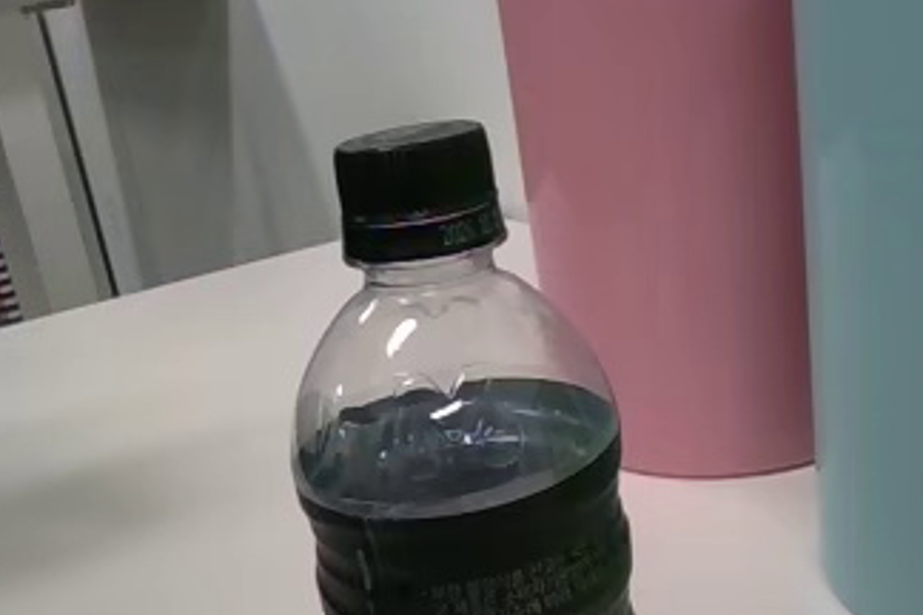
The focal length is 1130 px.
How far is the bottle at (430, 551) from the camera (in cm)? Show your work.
True size ≈ 6.3 cm
Endpoints: (318, 563), (627, 531)
Size in pixels = sqrt((627 - 318)^2 + (563 - 531)^2) = 311 px
Depth = focal length * true size / size in pixels = 1130 * 6.3 / 311 = 22.9 cm
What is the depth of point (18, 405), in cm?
68.4
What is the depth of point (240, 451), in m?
0.567
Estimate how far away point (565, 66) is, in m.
0.417
